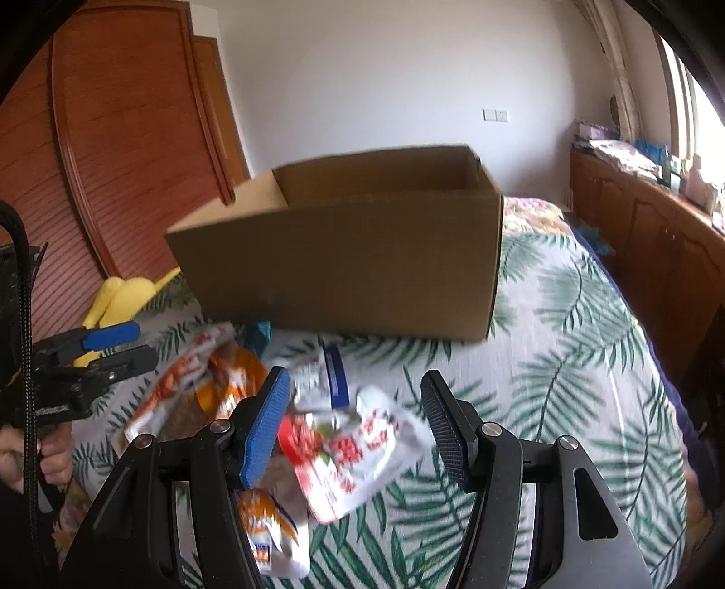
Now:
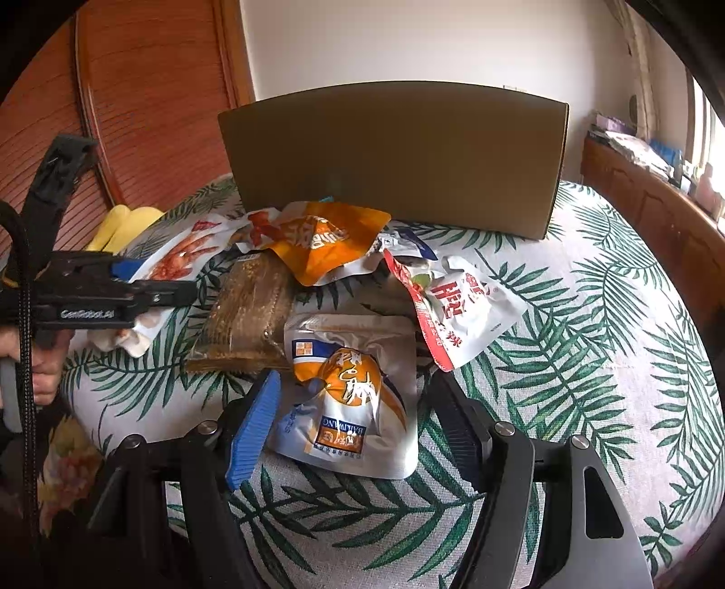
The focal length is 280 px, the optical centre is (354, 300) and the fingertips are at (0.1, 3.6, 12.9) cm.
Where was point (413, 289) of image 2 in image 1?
[304, 451]
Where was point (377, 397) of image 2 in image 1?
[275, 524]
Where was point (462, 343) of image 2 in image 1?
[357, 488]
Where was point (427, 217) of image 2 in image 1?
[363, 327]
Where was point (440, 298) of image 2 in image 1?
[335, 452]
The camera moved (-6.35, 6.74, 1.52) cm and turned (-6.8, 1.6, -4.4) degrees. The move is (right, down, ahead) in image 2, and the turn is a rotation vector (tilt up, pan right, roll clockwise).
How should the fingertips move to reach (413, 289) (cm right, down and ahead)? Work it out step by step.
Match in image 1: (304, 451)
Lens distortion: noticeable, but triangulation still works here
With the camera's turn undone = (304, 451) rotated by (6.8, -1.6, 4.4) degrees = (289, 407)
Parallax in x = 289 - 413 = -124 px
Pixels from centre = 289 - 354 = -65 px
Depth = (focal length · move right - pixels from centre · move ahead) / parallax = (280 · (-6.35) - (-65) · 1.52) / (-124) = (-1778 - (-98.8)) / (-124) = -1679.2 / (-124) = 13.5 cm
Right of the camera = (x - centre x) · depth / focal length = (413 - 354) · 13.5 / 280 = 2.8 cm
Down from the camera = (y - centre y) · depth / focal length = (289 - 300) · 13.5 / 280 = -0.5 cm
From the fingertips = (right, down, depth) - fingertips = (2.8, -0.5, 13.5) - (0.1, 3.6, 12.9) = (2.7, -4.1, 0.6) cm
Would the fingertips close on that exact spot? no
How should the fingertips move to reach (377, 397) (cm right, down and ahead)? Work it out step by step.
Match in image 1: (275, 524)
Lens distortion: too large to triangulate
Depth ≈ 10.9 cm
Right of the camera = (x - centre x) · depth / focal length = (377 - 354) · 10.9 / 280 = 0.9 cm
Down from the camera = (y - centre y) · depth / focal length = (397 - 300) · 10.9 / 280 = 3.8 cm
From the fingertips = (right, down, depth) - fingertips = (0.9, 3.8, 10.9) - (0.1, 3.6, 12.9) = (0.8, 0.2, -2.0) cm
Would the fingertips close on that exact spot? yes
